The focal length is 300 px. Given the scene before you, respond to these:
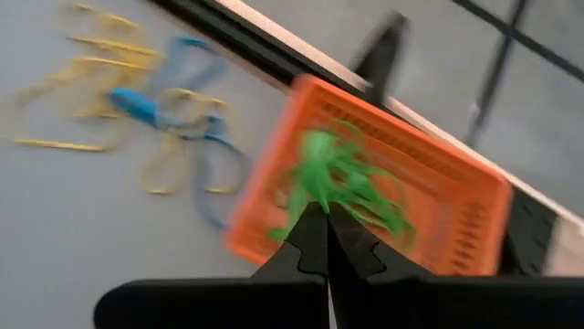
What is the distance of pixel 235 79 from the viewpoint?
0.23 m

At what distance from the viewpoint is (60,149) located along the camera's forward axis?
0.20 m

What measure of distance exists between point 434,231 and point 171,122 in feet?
0.70

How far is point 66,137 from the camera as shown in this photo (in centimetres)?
20.0

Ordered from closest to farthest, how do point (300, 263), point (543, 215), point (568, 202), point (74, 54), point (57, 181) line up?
point (300, 263) < point (57, 181) < point (74, 54) < point (543, 215) < point (568, 202)

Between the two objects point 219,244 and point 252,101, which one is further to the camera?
point 252,101

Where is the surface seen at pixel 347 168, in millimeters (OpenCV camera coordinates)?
(36, 3, 215)

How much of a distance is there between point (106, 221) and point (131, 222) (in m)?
0.02

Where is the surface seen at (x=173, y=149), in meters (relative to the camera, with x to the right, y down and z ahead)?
(-0.088, -0.010, 0.211)

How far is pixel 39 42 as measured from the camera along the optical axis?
21.0 centimetres

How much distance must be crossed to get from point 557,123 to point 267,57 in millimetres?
1480

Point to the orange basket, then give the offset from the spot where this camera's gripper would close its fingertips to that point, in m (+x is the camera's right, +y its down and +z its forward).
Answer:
(438, 164), offset (0.088, -0.018, 0.097)

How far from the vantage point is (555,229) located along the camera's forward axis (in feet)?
0.78

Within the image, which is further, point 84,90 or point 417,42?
point 417,42

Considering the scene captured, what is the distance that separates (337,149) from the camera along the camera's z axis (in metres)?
0.22

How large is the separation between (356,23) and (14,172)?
1.22 metres

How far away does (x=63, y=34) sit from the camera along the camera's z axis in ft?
0.70

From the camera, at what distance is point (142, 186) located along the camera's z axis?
20.3 centimetres
